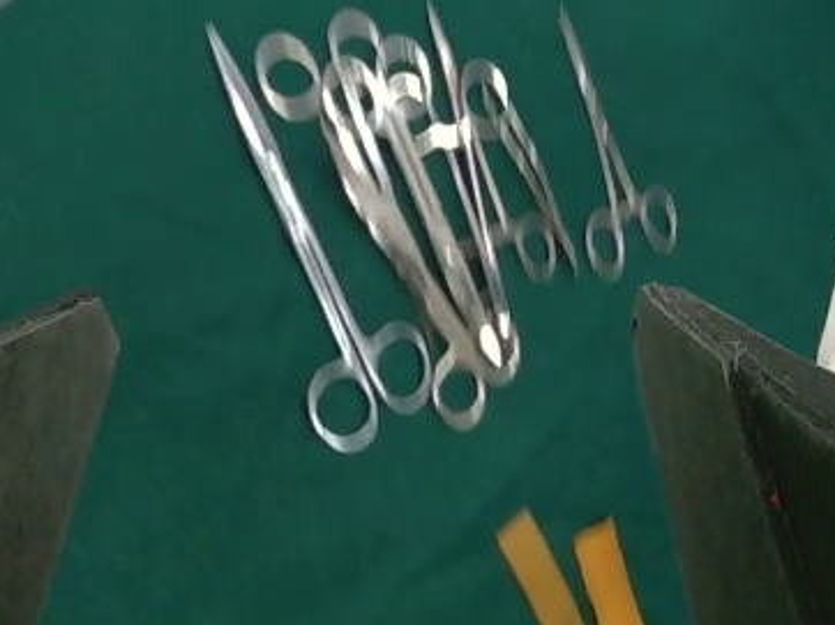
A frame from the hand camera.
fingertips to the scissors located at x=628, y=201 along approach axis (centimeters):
20.1
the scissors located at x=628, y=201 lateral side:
right
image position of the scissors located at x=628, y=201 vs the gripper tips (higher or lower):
higher
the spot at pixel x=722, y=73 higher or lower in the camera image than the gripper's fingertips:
higher
